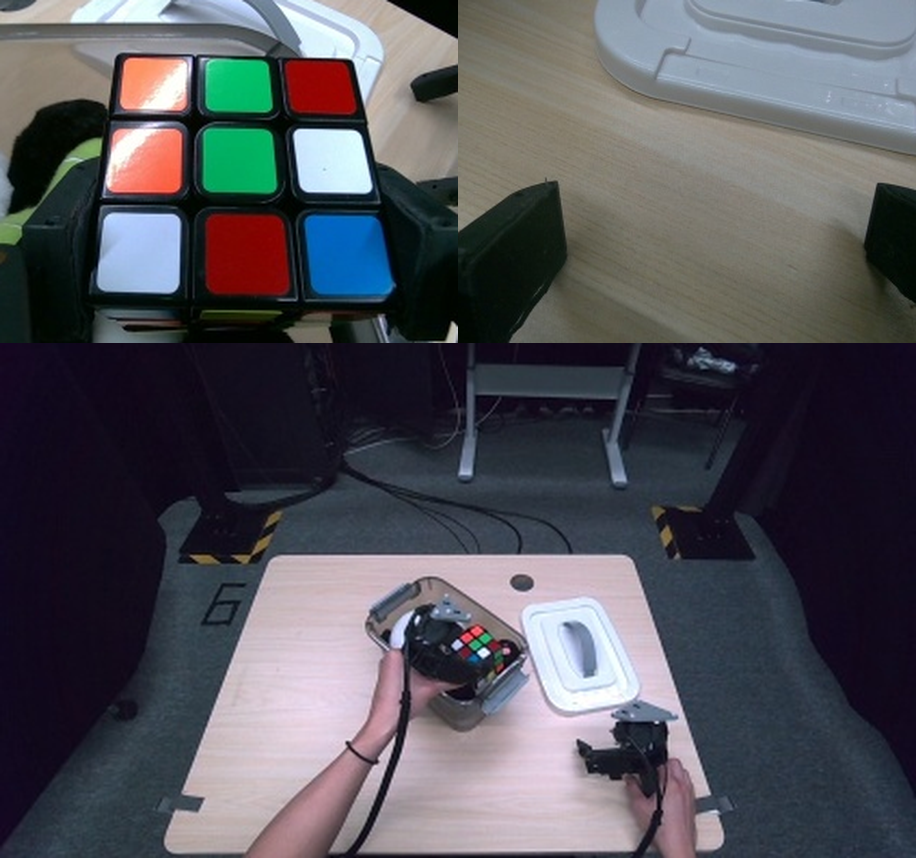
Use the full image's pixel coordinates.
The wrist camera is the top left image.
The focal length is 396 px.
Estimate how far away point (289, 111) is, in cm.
9.3
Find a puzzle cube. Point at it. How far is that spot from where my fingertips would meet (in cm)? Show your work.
Where the fingertips would meet: at (227, 191), depth: about 11.4 cm
Puzzle cube: at (242, 173), depth: about 8.5 cm
Ahead = object depth - fingertip depth = 8.5 - 11.4 = -2.9 cm
Right of the fingertips: about 0.1 cm
Down from the fingertips: about -0.6 cm
Total distance = sqrt(ahead^2 + right^2 + down^2) = sqrt((-2.9)^2 + 0.1^2 + (-0.6)^2) = 3.0 cm
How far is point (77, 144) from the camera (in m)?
0.15
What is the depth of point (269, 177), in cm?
8.5
